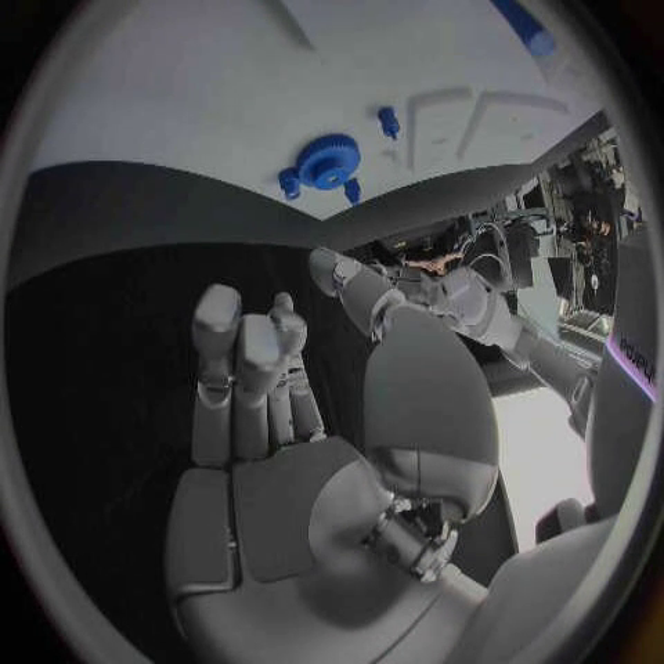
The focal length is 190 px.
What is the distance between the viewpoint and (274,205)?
0.23 meters

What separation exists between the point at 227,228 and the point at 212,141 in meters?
0.17

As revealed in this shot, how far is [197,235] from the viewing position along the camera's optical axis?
0.703ft

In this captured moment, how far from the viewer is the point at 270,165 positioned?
13.9cm

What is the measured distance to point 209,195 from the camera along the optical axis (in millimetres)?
149

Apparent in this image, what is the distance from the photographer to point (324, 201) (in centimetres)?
25.0

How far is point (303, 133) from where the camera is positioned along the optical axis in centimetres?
11.4

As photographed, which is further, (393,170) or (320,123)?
(393,170)

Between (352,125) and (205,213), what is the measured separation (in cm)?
17.5

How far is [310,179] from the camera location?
6.02 inches

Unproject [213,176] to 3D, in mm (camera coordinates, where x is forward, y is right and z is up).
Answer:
(121, -96, 106)

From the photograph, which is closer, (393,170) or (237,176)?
(237,176)

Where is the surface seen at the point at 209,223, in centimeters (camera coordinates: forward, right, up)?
(20.1, -15.3, 11.4)

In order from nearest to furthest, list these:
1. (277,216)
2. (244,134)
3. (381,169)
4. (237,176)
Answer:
1. (244,134)
2. (237,176)
3. (381,169)
4. (277,216)

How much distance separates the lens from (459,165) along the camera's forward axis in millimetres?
180

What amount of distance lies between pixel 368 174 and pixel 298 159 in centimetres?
10.1

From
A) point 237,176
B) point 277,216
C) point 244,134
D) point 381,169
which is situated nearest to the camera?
point 244,134

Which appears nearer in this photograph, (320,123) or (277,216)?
(320,123)

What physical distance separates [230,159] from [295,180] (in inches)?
2.45

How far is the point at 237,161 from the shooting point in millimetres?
118

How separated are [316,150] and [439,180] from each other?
0.24m

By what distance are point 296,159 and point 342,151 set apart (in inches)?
1.70

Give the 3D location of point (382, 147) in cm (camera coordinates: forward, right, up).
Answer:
(14.9, 5.7, 14.9)
